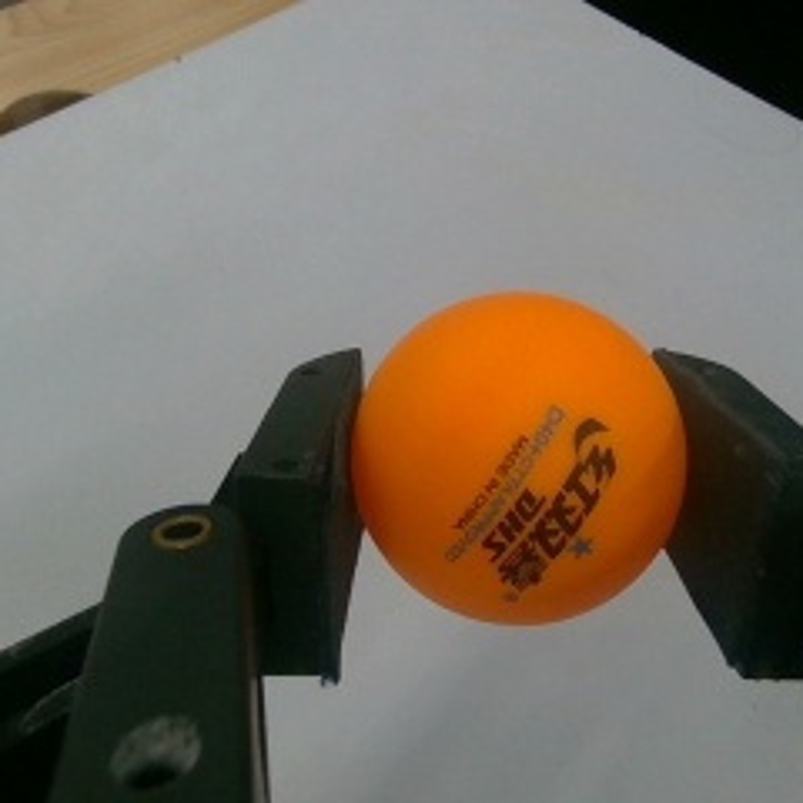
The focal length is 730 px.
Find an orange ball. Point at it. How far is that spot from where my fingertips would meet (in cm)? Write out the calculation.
Where the fingertips would meet: pixel (496, 414), depth ~ 11.2 cm
Orange ball: pixel (516, 426), depth ~ 8.2 cm
Forward = object depth - fingertip depth = 8.2 - 11.2 = -3.0 cm
Right of the fingertips ~ 0.0 cm
Down from the fingertips ~ 0.1 cm
Total distance = sqrt(forward**2 + right**2 + down**2) = sqrt((-3.0)**2 + 0.0**2 + 0.1**2) = 3.0 cm
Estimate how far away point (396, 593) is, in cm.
19.5
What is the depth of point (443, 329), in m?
0.091
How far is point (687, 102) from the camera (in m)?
0.345
